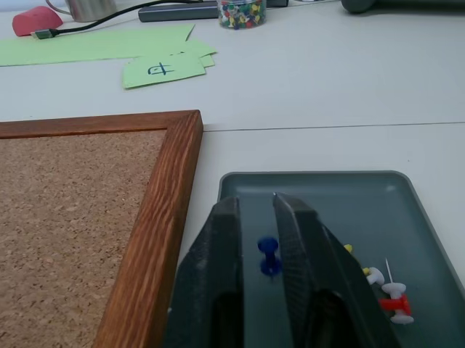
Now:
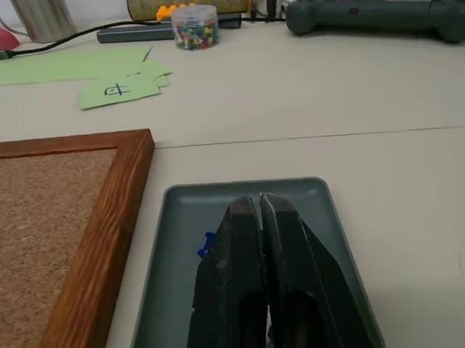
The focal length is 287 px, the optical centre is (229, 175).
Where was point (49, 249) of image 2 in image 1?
[100, 234]
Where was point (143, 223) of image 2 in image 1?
[195, 212]
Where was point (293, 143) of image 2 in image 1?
[358, 132]
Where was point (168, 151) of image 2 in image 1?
[219, 135]
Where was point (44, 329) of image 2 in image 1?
[98, 323]
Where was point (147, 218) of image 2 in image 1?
[200, 207]
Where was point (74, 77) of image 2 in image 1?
[116, 56]
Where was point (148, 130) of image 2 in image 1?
[198, 111]
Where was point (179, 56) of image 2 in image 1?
[223, 35]
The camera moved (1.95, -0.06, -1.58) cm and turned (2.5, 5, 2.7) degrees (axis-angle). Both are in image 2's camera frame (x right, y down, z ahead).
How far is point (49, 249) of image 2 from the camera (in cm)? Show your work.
Same point in image 1: (100, 234)
Lens distortion: small
Corrected for the turn = (100, 234) rotated by (-2.5, -5, -2.7) degrees = (70, 257)
Parallax in x = 70 - 49 = 21 px
Pixels from centre = 70 - 229 = -159 px
Depth = (focal length × move right - pixels from centre × move ahead) / parallax = (287 × 1.95 - (-159) × (-1.58)) / 21 = (559.65 - 251.22) / 21 = 308.43 / 21 = 14.7 cm
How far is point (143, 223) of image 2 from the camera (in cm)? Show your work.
Same point in image 1: (195, 212)
Lens distortion: small
Corrected for the turn = (195, 212) rotated by (-2.5, -5, -2.7) degrees = (171, 228)
Parallax in x = 171 - 143 = 28 px
Pixels from centre = 171 - 229 = -58 px
Depth = (focal length × move right - pixels from centre × move ahead) / parallax = (287 × 1.95 - (-58) × (-1.58)) / 28 = (559.65 - 91.64) / 28 = 468.01 / 28 = 16.7 cm
